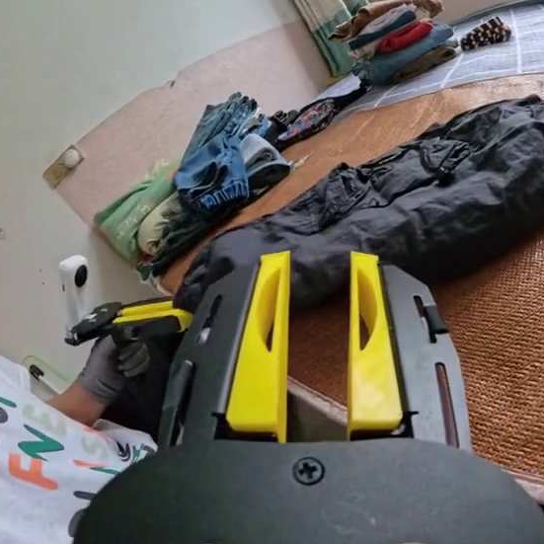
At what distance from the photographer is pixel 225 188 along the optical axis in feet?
2.913

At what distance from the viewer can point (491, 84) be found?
0.509 metres

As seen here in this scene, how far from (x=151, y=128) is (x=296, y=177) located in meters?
1.473

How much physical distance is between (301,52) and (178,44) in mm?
1265

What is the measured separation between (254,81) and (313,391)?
8.305ft

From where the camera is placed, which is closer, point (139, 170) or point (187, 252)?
point (187, 252)

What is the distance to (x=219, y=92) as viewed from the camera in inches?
77.04

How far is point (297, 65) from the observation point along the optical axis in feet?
7.457

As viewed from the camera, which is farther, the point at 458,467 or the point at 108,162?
the point at 108,162

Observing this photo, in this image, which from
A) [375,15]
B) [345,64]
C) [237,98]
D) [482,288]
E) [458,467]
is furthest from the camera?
[345,64]

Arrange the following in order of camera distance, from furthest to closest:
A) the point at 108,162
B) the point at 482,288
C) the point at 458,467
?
the point at 108,162 > the point at 482,288 > the point at 458,467

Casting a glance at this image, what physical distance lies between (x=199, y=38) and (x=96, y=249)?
5.836 ft

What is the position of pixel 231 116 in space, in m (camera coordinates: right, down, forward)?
(-0.217, -0.725, 1.204)

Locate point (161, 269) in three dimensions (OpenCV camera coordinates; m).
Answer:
(-0.450, -0.010, 1.097)

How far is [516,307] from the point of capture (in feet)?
0.645

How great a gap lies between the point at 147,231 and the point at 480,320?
4.874ft

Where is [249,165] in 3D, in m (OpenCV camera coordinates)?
(-0.092, -0.384, 0.972)

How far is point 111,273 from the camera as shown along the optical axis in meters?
1.703

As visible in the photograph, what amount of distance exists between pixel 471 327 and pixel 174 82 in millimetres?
2330

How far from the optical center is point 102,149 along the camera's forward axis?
5.267 feet

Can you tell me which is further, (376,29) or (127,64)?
(127,64)

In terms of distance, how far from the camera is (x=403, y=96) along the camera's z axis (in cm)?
81.8

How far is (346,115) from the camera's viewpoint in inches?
41.64
